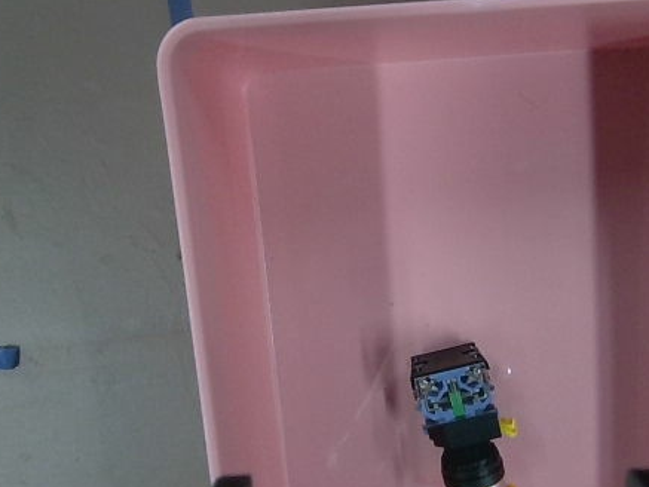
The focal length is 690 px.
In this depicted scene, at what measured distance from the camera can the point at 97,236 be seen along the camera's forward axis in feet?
1.066

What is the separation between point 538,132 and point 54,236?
8.86 inches

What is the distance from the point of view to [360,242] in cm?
31.6

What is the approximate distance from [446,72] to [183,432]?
211 mm

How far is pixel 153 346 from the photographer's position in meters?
0.334

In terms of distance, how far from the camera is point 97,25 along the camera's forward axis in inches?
12.08

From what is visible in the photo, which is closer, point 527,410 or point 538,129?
point 538,129

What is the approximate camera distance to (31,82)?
0.313 metres

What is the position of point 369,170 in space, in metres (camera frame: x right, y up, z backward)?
(0.020, 0.033, -0.310)

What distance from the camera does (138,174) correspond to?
1.043 ft

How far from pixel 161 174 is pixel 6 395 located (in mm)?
133

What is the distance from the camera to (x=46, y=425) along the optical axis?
0.345 m

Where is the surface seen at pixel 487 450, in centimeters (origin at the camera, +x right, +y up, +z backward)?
(7.3, -9.3, -30.4)

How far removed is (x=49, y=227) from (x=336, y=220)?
5.13 inches

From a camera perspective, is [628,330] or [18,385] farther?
[18,385]

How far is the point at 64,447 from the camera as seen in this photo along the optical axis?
34.7 cm

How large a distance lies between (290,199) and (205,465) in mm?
139

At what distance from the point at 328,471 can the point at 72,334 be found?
13.8 centimetres

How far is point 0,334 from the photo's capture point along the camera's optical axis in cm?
33.7

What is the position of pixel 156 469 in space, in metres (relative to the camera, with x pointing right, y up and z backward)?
(-0.082, -0.111, -0.346)
